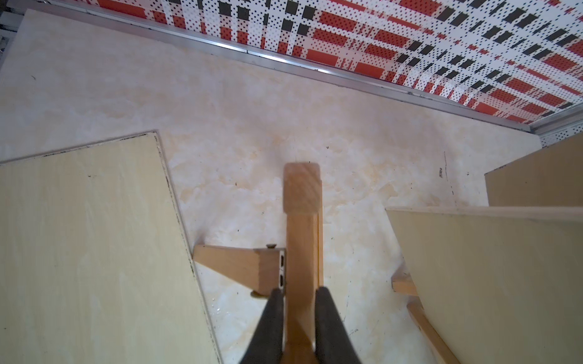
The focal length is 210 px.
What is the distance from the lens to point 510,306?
0.128 meters

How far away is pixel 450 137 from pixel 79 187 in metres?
0.677

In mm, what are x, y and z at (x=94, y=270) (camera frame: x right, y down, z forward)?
(-238, 100, 262)

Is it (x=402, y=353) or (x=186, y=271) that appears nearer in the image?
(x=186, y=271)

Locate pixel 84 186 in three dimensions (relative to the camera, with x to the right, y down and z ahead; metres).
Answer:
(-0.266, 0.006, 0.279)

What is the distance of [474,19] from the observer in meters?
0.354

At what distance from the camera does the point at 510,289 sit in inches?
4.82

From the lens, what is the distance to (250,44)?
419 millimetres

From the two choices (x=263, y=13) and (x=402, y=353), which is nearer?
(x=402, y=353)

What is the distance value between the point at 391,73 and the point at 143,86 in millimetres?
491

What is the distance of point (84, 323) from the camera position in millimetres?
249

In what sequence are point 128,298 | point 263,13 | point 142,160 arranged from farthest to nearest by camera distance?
point 263,13
point 142,160
point 128,298

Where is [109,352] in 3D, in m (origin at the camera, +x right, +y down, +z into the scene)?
(-0.208, 0.184, 0.248)

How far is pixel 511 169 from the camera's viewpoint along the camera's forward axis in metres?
0.340

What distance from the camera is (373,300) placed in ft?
1.123

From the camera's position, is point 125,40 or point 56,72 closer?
point 56,72

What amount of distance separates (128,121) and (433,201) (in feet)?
1.794

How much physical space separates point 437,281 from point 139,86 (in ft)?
1.538

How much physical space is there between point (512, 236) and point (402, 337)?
0.320 m

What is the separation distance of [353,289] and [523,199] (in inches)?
11.70

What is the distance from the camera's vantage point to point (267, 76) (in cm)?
39.0

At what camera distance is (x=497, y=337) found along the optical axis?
0.501 ft

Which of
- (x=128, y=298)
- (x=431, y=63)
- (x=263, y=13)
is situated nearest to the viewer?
(x=128, y=298)
